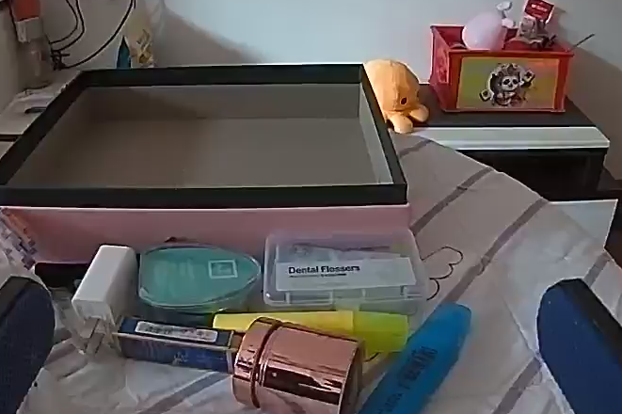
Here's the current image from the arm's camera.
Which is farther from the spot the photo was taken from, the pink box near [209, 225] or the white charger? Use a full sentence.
Between the white charger and the pink box near [209, 225], the one that lies farther from the camera is the pink box.
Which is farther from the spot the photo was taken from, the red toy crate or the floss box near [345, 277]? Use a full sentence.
Between the floss box near [345, 277] and the red toy crate, the one that lies farther from the camera is the red toy crate.
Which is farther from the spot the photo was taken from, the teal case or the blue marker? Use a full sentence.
Between the blue marker and the teal case, the one that lies farther from the camera is the teal case.
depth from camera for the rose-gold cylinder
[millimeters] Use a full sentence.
Relative to the camera, the rose-gold cylinder sits at a depth of 239 mm.
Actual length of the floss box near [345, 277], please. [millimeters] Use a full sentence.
Physically, the floss box near [345, 277] is about 85 mm in length.
